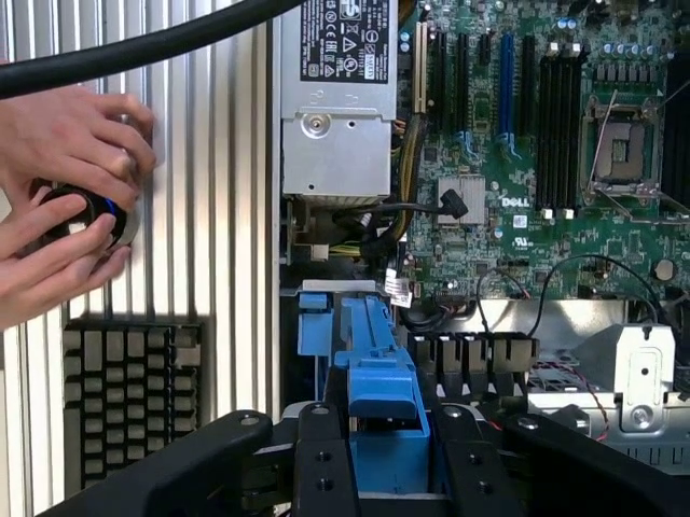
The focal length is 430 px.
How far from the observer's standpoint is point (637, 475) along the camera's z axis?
0.272ft

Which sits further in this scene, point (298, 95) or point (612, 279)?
point (612, 279)

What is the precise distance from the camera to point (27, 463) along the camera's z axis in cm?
42.1

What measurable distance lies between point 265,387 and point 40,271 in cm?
21.7

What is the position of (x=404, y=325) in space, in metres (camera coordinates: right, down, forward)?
(0.056, 0.059, 0.399)

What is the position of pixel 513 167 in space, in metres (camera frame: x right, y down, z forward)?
(0.160, -0.091, 0.400)

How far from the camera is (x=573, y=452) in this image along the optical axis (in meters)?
0.09

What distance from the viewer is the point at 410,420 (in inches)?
4.38

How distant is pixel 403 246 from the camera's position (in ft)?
1.16

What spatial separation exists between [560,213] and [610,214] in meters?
0.06

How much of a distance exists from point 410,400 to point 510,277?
1.077 ft

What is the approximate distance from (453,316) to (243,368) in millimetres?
212

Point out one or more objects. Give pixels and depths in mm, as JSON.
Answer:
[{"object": "blue bay bracket", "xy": [361, 329], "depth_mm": 170}, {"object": "keyboard", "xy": [124, 393], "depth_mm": 385}]

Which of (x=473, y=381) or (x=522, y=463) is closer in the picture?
(x=522, y=463)

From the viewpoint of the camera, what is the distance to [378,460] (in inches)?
4.20

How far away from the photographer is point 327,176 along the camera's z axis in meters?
0.25

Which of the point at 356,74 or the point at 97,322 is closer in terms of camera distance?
the point at 356,74

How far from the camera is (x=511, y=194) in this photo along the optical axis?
402mm
